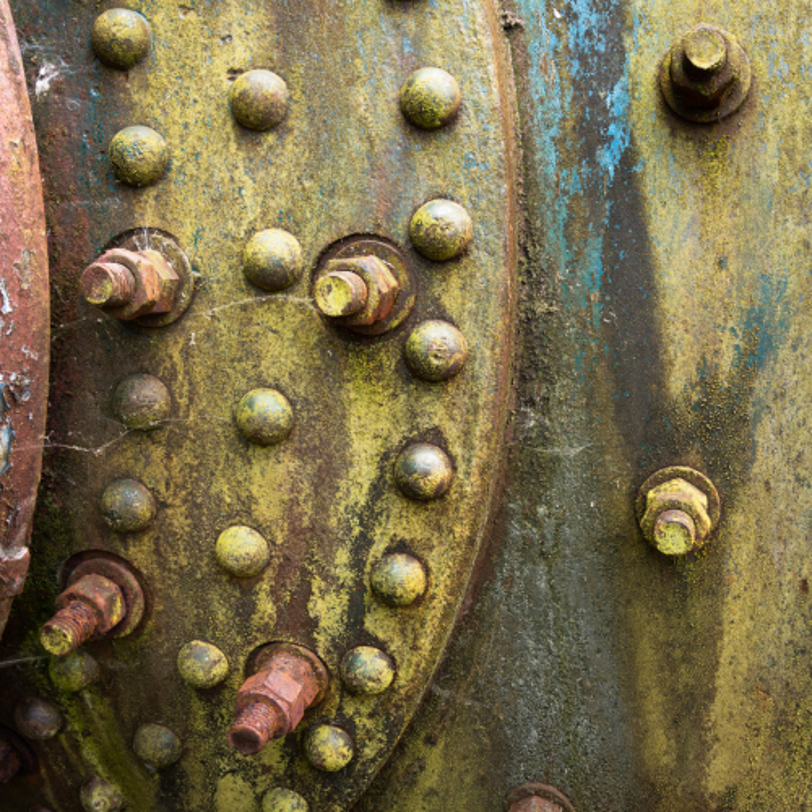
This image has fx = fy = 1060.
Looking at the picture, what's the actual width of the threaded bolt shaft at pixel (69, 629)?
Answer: roughly 1.9 cm
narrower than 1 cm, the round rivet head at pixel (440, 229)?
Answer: no
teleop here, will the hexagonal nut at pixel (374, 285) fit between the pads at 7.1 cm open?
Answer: yes
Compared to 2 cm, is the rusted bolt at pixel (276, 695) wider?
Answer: yes
